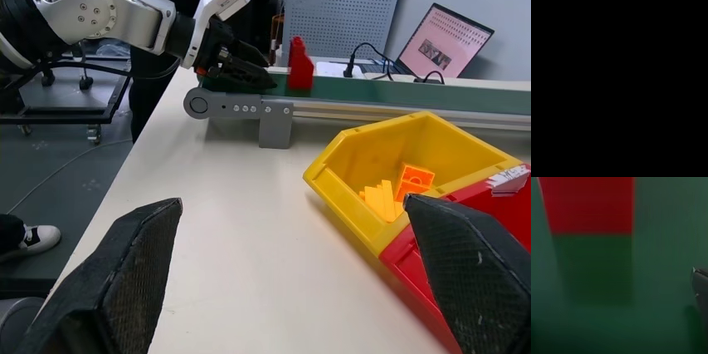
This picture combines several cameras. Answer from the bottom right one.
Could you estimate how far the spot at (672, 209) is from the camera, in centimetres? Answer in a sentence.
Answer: Along the camera's viewing axis, the spot at (672, 209) is 13.8 centimetres out.
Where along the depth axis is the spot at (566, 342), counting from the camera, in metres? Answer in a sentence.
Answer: In camera coordinates, the spot at (566, 342) has a depth of 0.108 metres.
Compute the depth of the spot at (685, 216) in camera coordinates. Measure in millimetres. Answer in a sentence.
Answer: In camera coordinates, the spot at (685, 216) has a depth of 136 millimetres.
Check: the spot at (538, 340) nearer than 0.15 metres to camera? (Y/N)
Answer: Y
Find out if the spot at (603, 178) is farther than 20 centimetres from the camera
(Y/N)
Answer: N
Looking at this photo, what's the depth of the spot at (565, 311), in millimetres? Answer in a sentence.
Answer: In this image, the depth of the spot at (565, 311) is roughly 116 millimetres.
